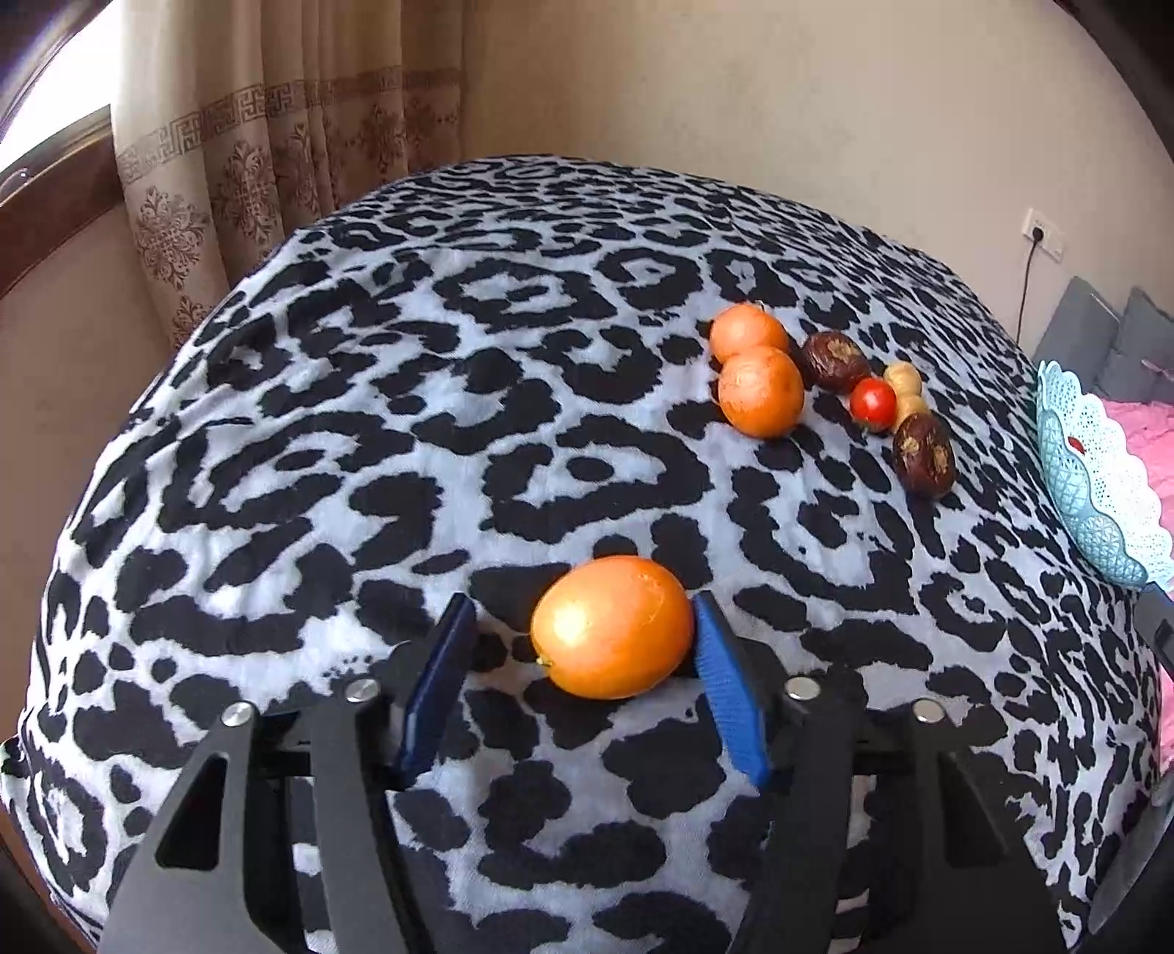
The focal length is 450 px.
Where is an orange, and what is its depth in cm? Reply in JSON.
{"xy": [613, 627], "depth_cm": 10.0}
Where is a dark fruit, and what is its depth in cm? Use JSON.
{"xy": [923, 455], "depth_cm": 16.6}
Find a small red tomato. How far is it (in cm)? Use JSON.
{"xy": [874, 398], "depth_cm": 19.0}
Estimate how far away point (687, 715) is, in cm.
11.4
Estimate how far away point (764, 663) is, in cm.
8.4
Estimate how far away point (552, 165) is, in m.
0.42
